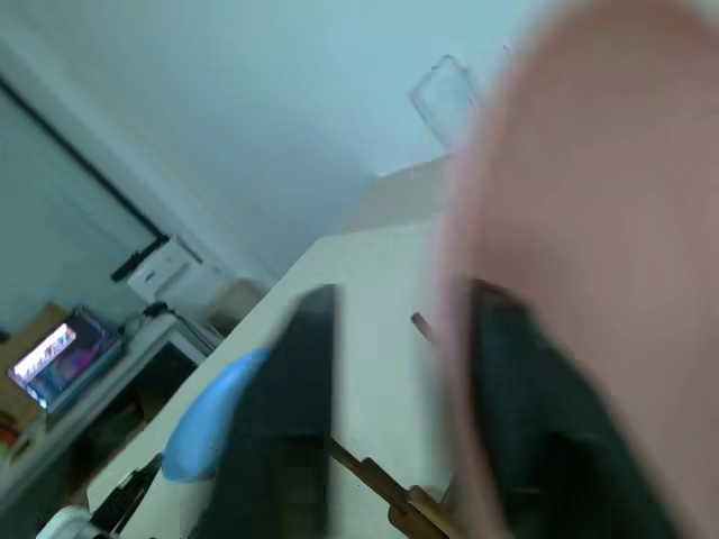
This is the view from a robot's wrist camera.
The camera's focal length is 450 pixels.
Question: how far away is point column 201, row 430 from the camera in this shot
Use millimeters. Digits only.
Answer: 590

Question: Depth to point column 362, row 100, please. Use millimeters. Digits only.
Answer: 813

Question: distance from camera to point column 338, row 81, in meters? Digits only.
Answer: 0.812

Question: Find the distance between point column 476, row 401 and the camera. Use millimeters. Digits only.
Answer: 69

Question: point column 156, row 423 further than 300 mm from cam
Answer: Yes.

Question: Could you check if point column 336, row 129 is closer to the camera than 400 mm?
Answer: No.

